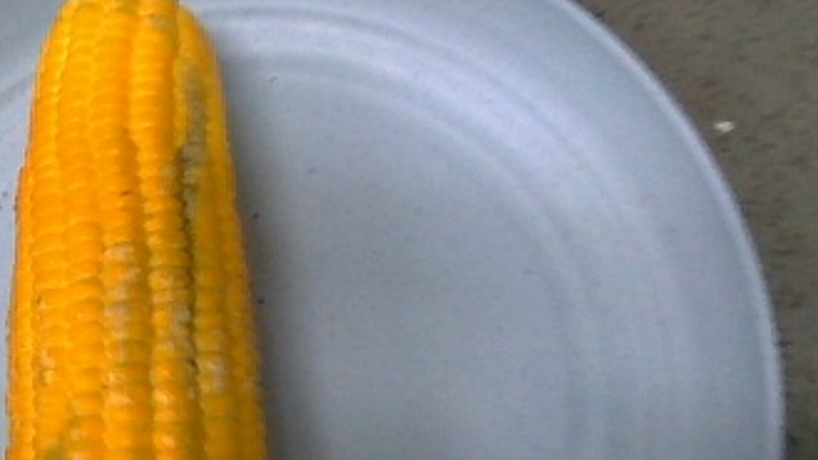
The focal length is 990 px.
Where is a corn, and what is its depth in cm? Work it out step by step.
Pixel: (140, 361)
Endpoints: (8, 382), (260, 357)
Apparent span = √((260 - 8)² + (382 - 357)²) = 253 px
Physical span ≈ 4.7 cm
Distance from the camera = focal length · physical span / apparent span = 990 · 4.7 / 253 = 18.4 cm
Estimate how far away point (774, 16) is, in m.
0.255
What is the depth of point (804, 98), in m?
0.248
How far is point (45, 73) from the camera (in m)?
0.202
